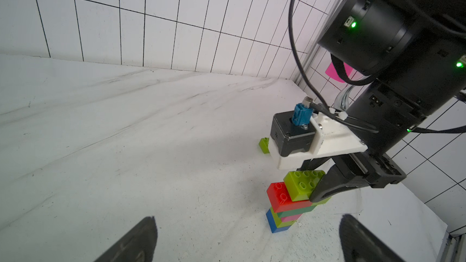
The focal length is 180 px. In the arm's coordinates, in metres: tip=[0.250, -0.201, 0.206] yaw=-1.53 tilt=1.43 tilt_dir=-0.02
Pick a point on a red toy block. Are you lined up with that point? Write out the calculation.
Red toy block: pixel (287, 209)
Going straight down, the gripper lands: below the image
Error right in the image ≈ 0.112 m
Error up in the image ≈ 0.092 m
Image right, in the arm's axes = (cos(yaw), sin(yaw)) = (cos(-1.53), sin(-1.53)) = (0.041, -0.999)
Image up, in the arm's axes = (-sin(yaw), cos(yaw)) = (0.999, 0.041)
Move = error right × image right + error up × image up = 0.112 × (0.041, -0.999) + 0.092 × (0.999, 0.041) = (0.097, -0.108) m
Goal = tip + move = (0.250, -0.201) + (0.097, -0.108) = (0.347, -0.309) m
Length of the move = √(0.097² + (-0.108)²) = 0.145 m
Lined up (within 0.02 m)? 0.145 ≥ 0.02, so no
